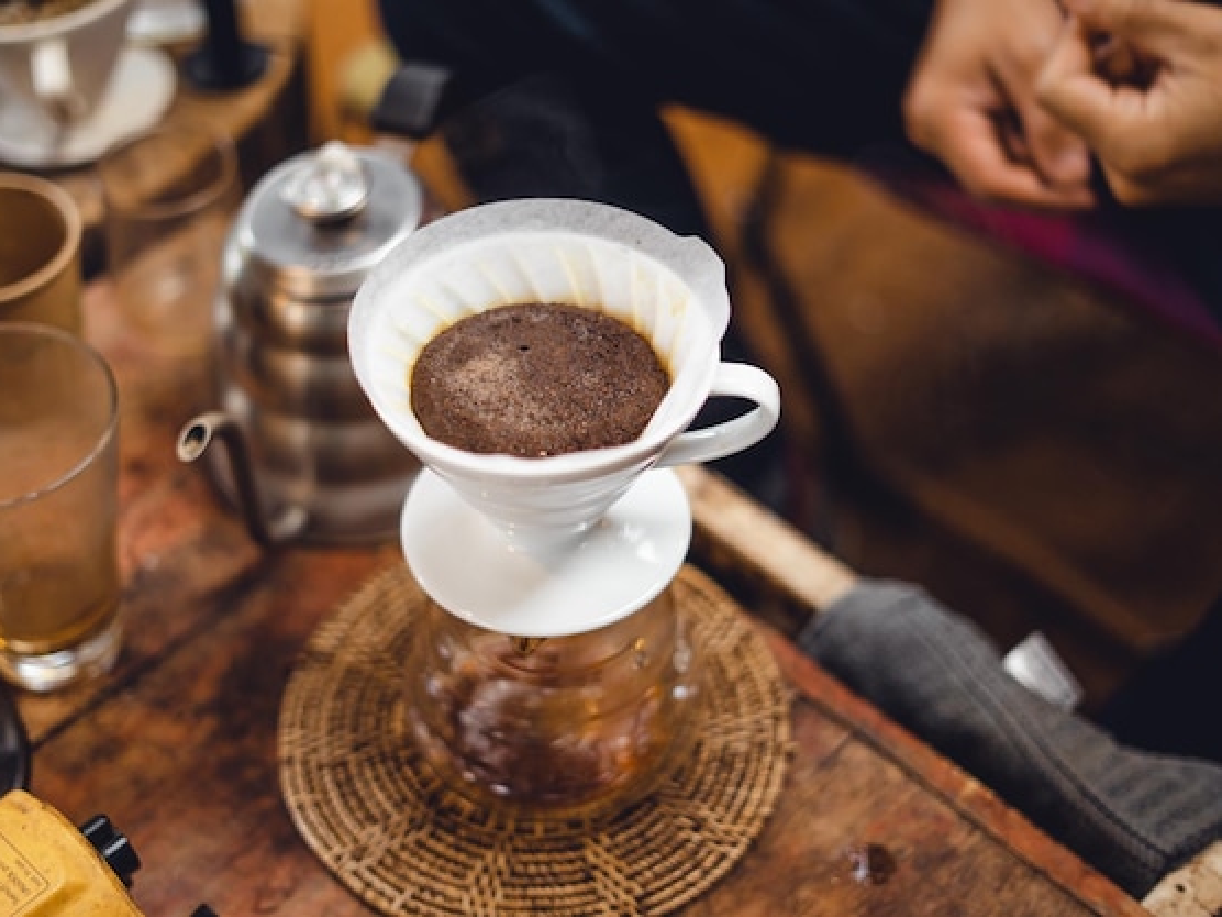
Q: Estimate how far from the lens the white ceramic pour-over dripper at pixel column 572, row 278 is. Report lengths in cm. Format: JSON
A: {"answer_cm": 62.8}
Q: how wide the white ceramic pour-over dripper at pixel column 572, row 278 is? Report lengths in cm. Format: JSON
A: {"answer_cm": 10.9}
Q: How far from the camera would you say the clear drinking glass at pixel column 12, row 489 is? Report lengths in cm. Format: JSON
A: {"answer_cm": 76.4}
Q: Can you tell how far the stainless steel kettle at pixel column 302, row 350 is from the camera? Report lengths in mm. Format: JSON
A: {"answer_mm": 752}
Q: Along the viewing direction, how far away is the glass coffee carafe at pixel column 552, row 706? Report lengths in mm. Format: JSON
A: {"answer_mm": 681}
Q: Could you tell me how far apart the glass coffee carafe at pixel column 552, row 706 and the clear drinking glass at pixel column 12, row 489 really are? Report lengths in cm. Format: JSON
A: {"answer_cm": 23.5}
